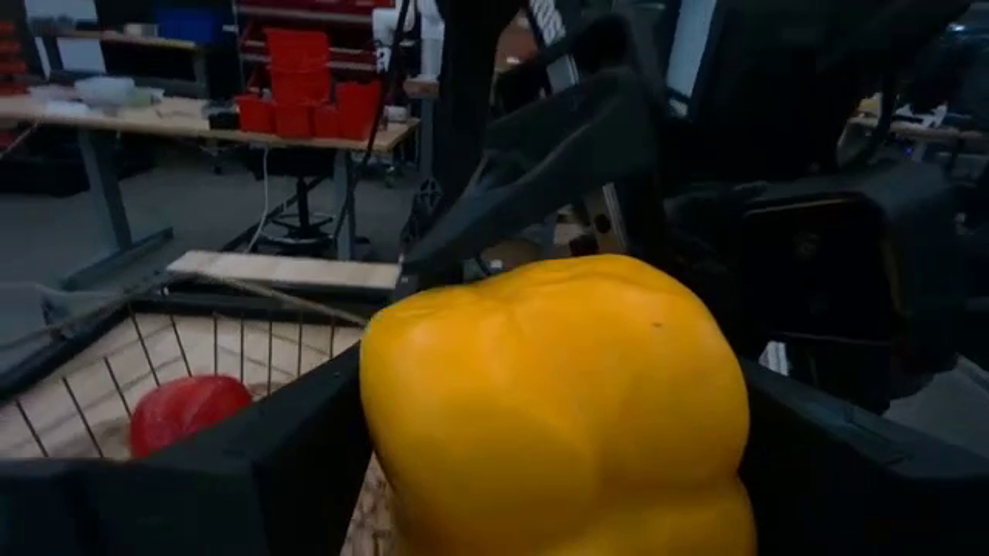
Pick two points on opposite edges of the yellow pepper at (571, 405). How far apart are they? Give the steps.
Actual span ≈ 6.0 cm
Edges: (363, 405), (747, 405)
Span in pixels = 747 − 363 = 384 px
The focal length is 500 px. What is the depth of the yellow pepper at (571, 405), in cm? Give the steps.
Distance = focal length × actual span ÷ span in pixels = 500 × 6.0 ÷ 384 = 7.8 cm
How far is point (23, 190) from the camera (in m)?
3.195
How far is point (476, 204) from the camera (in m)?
0.131
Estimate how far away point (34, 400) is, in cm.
44.2
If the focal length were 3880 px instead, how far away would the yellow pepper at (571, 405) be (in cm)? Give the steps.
Distance = focal length × actual span ÷ span in pixels = 3880 × 6.0 ÷ 384 = 60.6 cm
